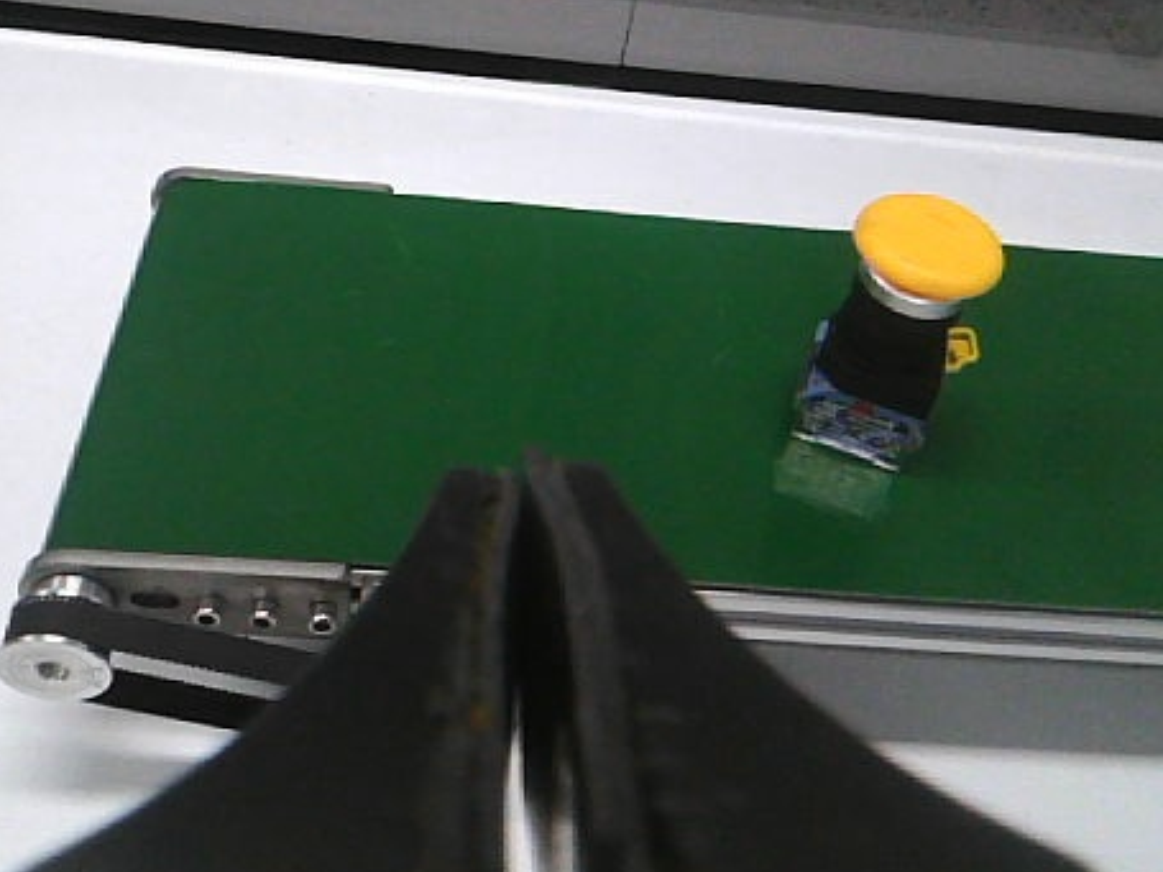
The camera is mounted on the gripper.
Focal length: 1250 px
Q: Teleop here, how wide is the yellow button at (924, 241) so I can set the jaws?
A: 3.7 centimeters
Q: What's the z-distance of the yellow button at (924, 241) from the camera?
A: 33.5 centimeters
